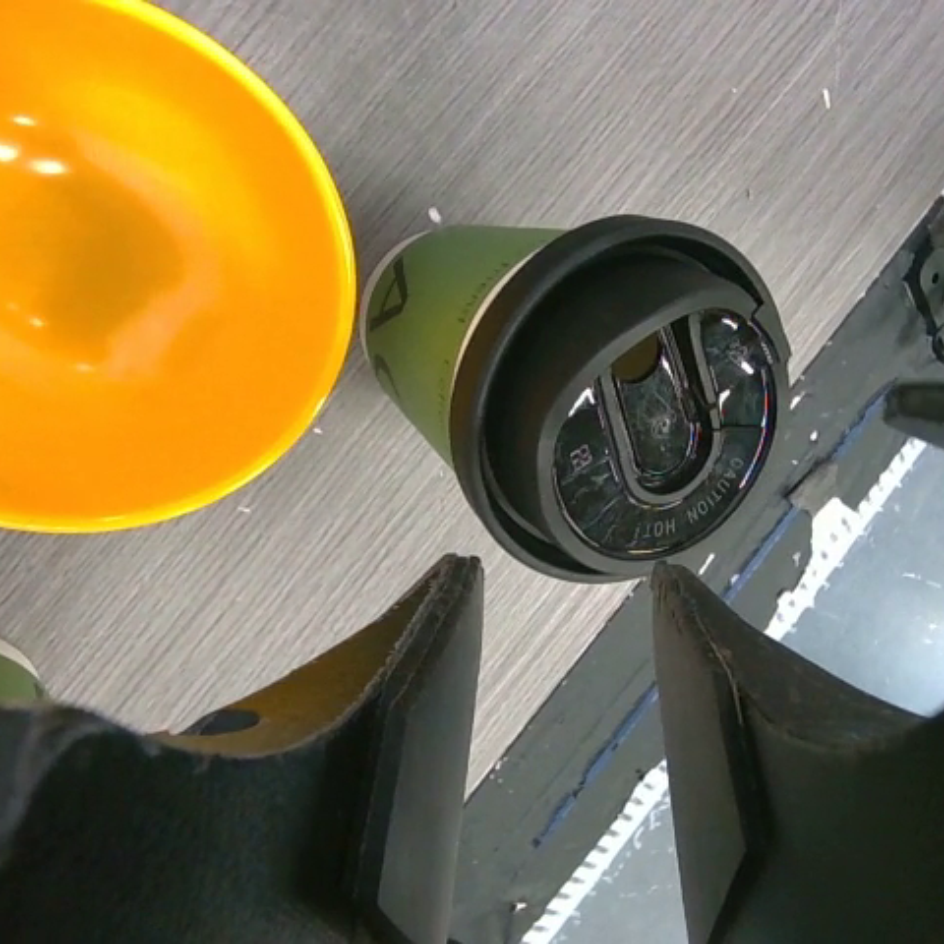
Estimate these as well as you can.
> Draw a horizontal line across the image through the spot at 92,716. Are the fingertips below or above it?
In the image, the fingertips are above the spot at 92,716.
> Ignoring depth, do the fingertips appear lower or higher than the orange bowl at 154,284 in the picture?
The fingertips are lower in the picture.
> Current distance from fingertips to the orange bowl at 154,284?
Around 133 millimetres to the orange bowl at 154,284.
